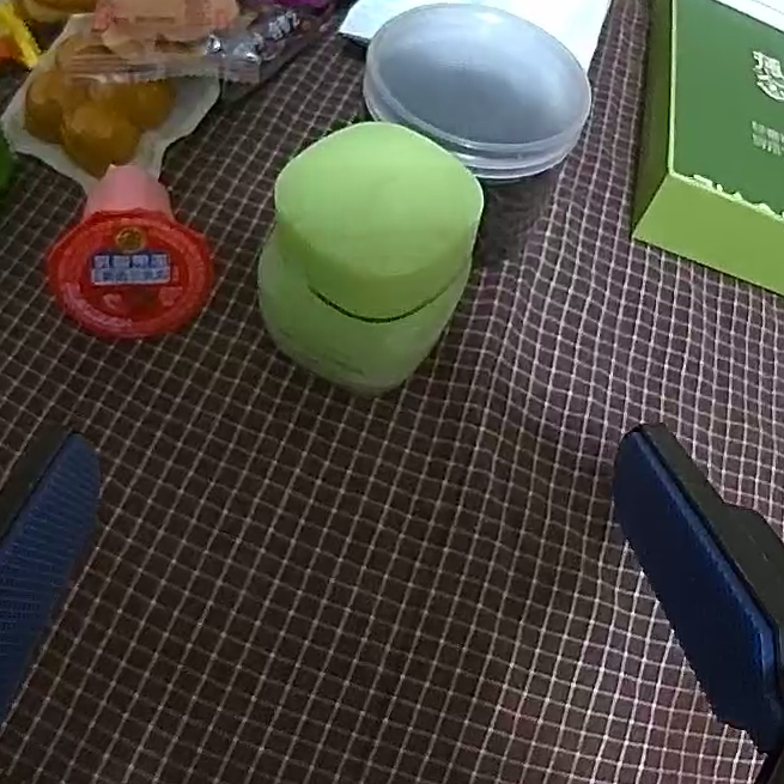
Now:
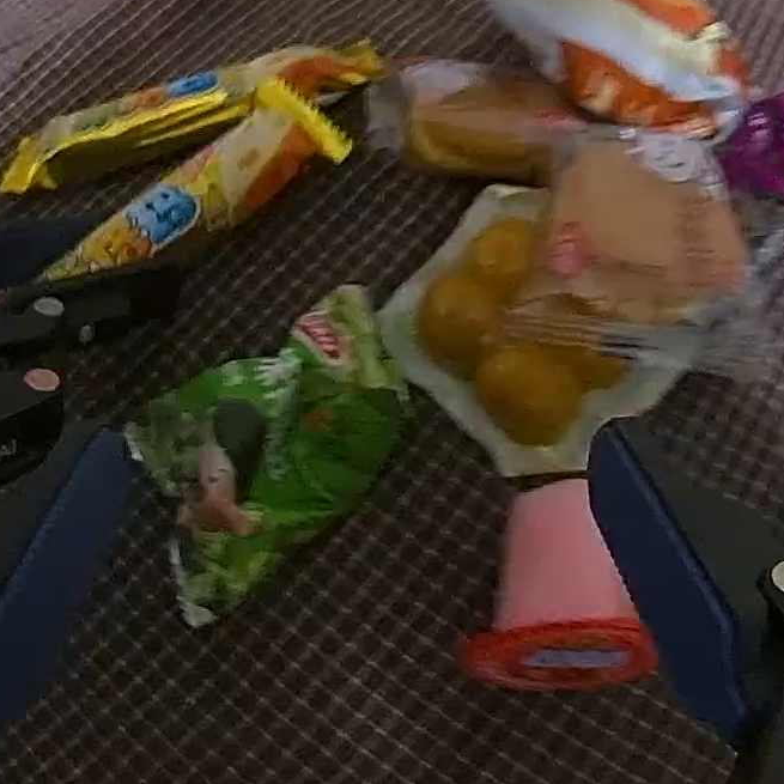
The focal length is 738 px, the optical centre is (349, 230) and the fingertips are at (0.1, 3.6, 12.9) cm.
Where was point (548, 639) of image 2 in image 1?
[97, 239]
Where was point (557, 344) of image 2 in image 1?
[105, 91]
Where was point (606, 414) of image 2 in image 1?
[158, 145]
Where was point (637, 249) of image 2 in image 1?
[152, 9]
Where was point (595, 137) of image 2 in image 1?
out of view
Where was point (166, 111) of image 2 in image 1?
out of view
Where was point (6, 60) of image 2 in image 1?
out of view
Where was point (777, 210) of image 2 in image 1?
[291, 5]
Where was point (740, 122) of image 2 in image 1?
out of view
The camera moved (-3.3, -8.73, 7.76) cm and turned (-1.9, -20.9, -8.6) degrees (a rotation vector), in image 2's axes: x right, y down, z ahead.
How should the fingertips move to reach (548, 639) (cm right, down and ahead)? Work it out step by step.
Same point in image 1: (97, 239)
Lens distortion: too large to triangulate
Depth ≈ 12.1 cm
Right of the camera ≈ 3.8 cm
Down from the camera ≈ 7.8 cm
From the fingertips = (right, down, depth) - fingertips = (3.8, 7.8, 12.1) - (0.1, 3.6, 12.9) = (3.7, 4.2, -0.8) cm
Is that point where the fingertips would close? no
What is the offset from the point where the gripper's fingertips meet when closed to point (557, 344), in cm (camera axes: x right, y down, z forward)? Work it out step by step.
Same point in image 1: (105, 91)
Lens distortion: small
Corrected for the turn = (105, 91) rotated by (1.9, 20.9, 8.6) degrees = (405, 58)
Shift in y = 58 - 344 = -286 px
Pixels from centre = 58 - 230 = -172 px
Depth = (focal length * move down - pixels from centre * move ahead) / shift = (738 * (-8.73) - (-172) * 7.76) / (-286) = (-6442.74 - (-1334.72)) / (-286) = -5108.02 / (-286) = 17.9 cm
Right of the camera ≈ 5.2 cm
Down from the camera ≈ 2.9 cm
From the fingertips = (right, down, depth) - fingertips = (5.2, 2.9, 17.9) - (0.1, 3.6, 12.9) = (5.1, -0.7, 5.0) cm
Is that point where the fingertips would close? no
